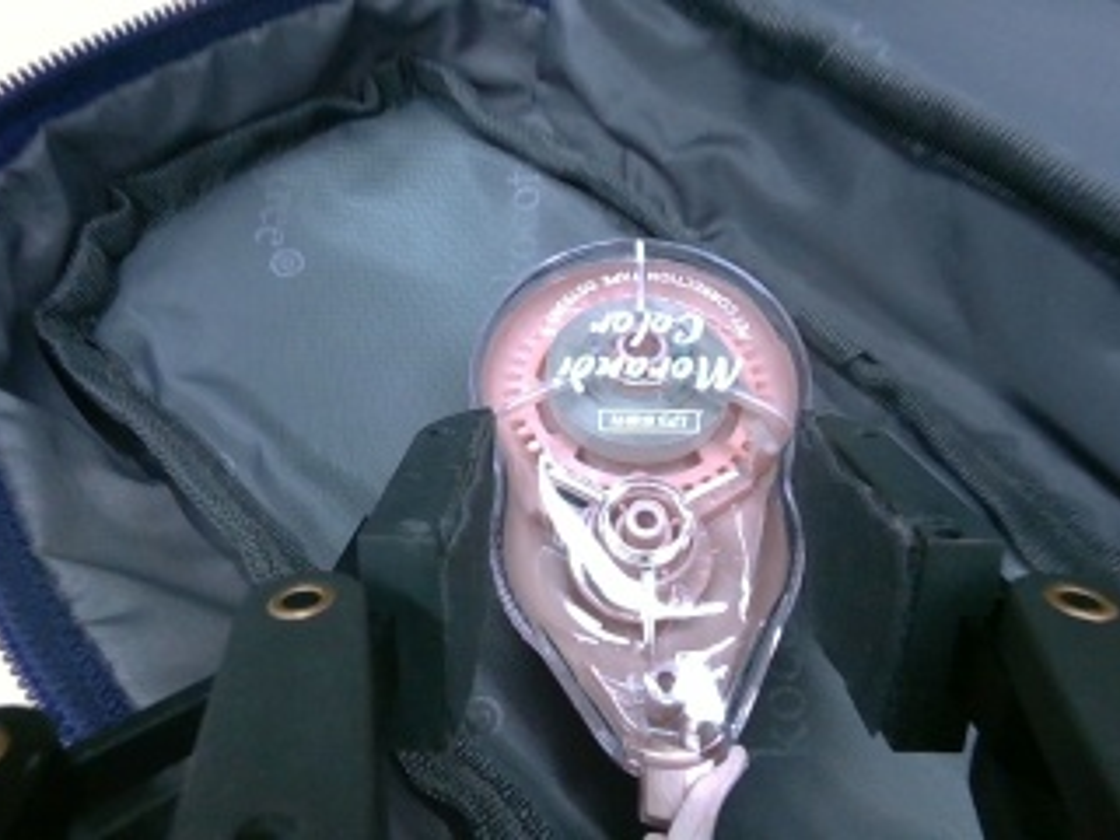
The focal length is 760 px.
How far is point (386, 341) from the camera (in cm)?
14.2
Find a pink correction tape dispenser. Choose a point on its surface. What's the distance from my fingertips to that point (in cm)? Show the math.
Where the fingertips would meet: at (639, 463), depth ≈ 11.2 cm
Pink correction tape dispenser: at (638, 369), depth ≈ 9.6 cm
Forward = object depth − fingertip depth = 9.6 − 11.2 = -1.6 cm
Right of the fingertips ≈ -0.1 cm
Down from the fingertips ≈ -1.3 cm
Straight-line distance = √(forward² + right² + down²) = √((-1.6)² + (-0.1)² + (-1.3)²) = 2.1 cm
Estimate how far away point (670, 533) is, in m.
0.089
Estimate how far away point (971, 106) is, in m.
0.113
